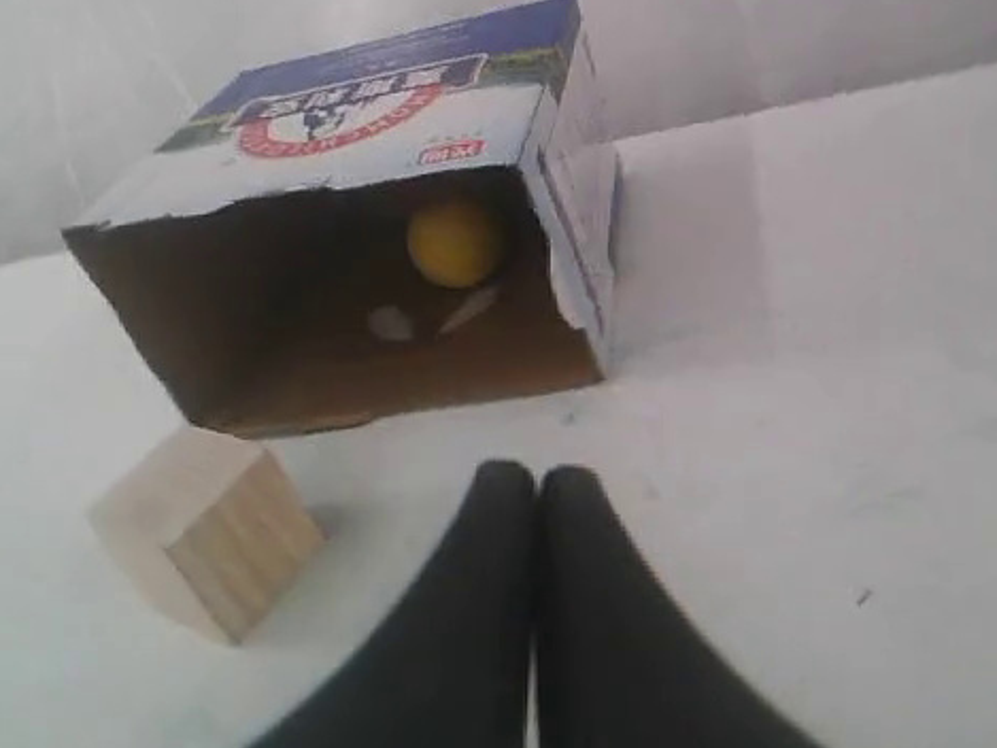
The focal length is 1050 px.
Q1. The box near column 245, row 256 less wide than 69 cm? (yes/no)
A1. Yes.

Q2. The yellow tennis ball near column 451, row 234 less wide than 10 cm? (yes/no)
A2. Yes.

Q3. How far is the box near column 245, row 256 from where the picture was taken? Round it.
A3. Its depth is about 66 cm.

Q4. Estimate the true distance between the box near column 245, row 256 and the yellow tennis ball near column 451, row 234. Round it.
A4. About 14 cm, straight-line.

Q5. depth from camera for the yellow tennis ball near column 451, row 234
Round it.
A5. I'd say 62 cm.

